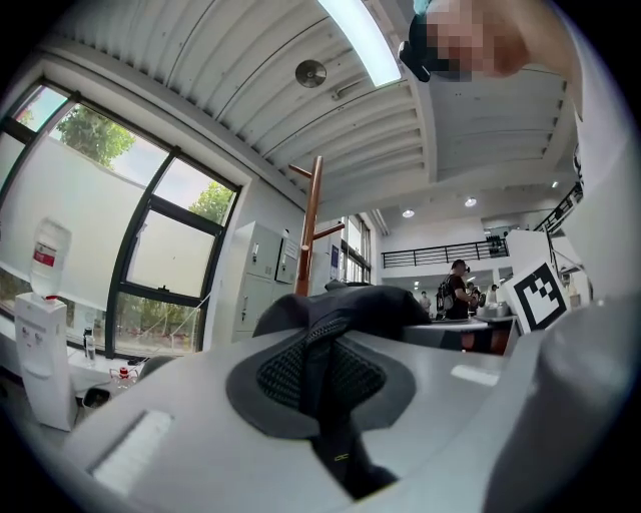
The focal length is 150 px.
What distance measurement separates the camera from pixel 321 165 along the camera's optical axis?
46.4 cm

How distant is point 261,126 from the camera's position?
4.342 feet

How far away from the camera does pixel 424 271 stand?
20.540 feet

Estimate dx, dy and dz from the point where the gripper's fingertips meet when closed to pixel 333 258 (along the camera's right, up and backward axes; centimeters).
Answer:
(32.4, -2.2, -319.8)

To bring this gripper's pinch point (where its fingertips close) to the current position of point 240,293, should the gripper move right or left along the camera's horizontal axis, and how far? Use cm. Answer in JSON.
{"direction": "left", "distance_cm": 59.2}

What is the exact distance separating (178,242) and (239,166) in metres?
1.116

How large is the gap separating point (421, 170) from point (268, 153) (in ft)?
6.715

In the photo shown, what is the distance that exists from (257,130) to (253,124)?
0.085m

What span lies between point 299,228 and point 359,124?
168.8 cm

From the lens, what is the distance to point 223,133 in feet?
4.114

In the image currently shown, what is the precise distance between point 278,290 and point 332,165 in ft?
5.592

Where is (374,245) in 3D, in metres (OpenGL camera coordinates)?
(2.678, 0.411, -6.948)

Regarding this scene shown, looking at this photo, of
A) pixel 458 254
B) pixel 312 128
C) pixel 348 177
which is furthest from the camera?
pixel 458 254

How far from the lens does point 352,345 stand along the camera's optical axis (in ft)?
0.264

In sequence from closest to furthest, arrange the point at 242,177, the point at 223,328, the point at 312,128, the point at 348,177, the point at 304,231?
the point at 304,231 < the point at 223,328 < the point at 312,128 < the point at 242,177 < the point at 348,177

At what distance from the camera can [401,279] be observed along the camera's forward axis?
681.0cm

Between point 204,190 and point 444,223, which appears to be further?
point 444,223

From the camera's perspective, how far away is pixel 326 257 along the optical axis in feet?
8.255

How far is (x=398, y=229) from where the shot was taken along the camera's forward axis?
724.9 centimetres

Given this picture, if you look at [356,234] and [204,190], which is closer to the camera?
[204,190]

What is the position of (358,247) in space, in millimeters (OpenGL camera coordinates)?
(1535, 253, -5663)

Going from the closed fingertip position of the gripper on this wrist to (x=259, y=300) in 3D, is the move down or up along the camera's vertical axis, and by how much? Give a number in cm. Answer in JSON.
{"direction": "down", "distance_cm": 32.8}

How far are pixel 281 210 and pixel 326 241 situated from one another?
1256mm

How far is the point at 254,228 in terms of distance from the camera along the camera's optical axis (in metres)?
1.212

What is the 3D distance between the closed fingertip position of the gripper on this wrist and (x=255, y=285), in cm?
119.8

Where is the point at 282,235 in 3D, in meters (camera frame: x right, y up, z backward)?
(-0.348, 0.186, -1.474)

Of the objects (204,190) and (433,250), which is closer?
(204,190)
